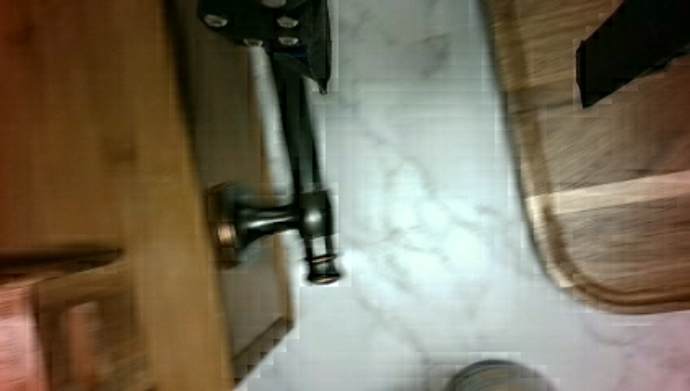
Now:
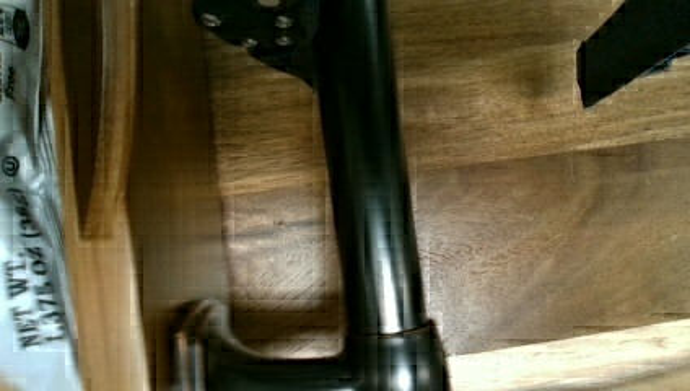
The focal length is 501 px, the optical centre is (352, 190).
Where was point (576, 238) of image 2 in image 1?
out of view
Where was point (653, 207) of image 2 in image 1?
out of view
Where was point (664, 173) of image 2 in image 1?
out of view
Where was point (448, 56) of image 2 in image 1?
out of view
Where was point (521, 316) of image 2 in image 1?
out of view
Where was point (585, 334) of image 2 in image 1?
out of view
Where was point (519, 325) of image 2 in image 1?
out of view
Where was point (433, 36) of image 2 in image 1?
out of view
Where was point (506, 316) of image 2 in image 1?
out of view
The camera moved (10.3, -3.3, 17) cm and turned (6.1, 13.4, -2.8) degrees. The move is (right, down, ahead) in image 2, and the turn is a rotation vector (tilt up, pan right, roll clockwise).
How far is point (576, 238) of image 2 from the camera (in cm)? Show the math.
In image 1: out of view, so can't triangulate
Depth by eye ≈ 20.1 cm
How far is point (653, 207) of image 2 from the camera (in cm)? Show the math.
In image 1: out of view, so can't triangulate
Depth by eye ≈ 20.4 cm
